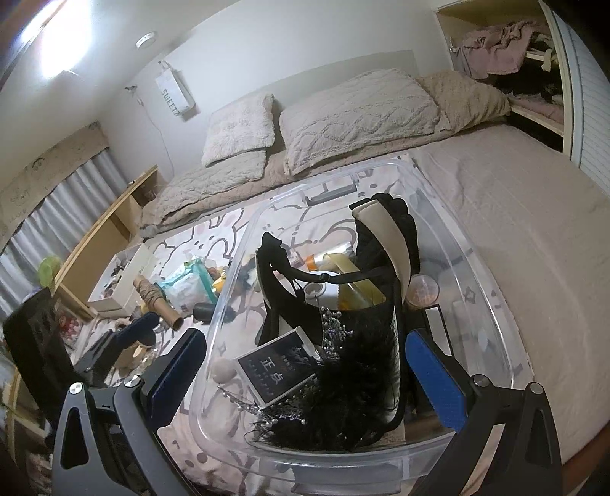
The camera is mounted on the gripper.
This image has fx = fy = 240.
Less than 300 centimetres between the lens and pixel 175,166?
yes

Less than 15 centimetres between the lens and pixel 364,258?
no

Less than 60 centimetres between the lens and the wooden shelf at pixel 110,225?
no

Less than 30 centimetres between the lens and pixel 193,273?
no

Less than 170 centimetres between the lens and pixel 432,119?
yes

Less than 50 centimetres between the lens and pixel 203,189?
no

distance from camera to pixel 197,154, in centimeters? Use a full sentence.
Along the camera's viewing axis, pixel 197,154 is 126.7 centimetres out.

